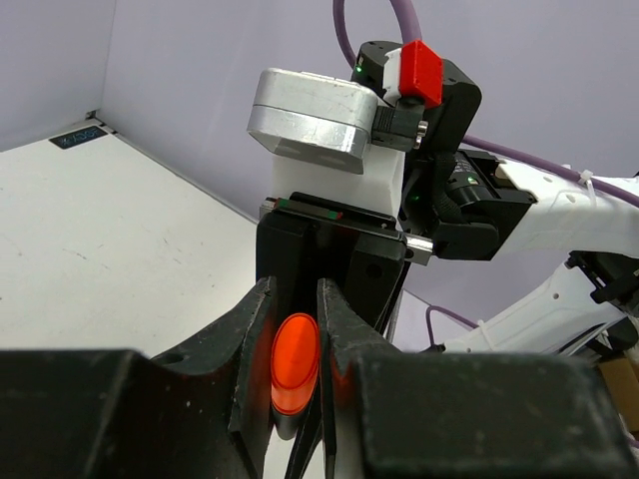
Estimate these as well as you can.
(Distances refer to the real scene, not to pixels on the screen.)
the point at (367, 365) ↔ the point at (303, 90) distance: 0.115 m.
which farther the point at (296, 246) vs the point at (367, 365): The point at (296, 246).
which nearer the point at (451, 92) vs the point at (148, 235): The point at (451, 92).
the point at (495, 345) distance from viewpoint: 0.460 m.
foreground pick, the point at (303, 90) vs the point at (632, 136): The point at (303, 90).
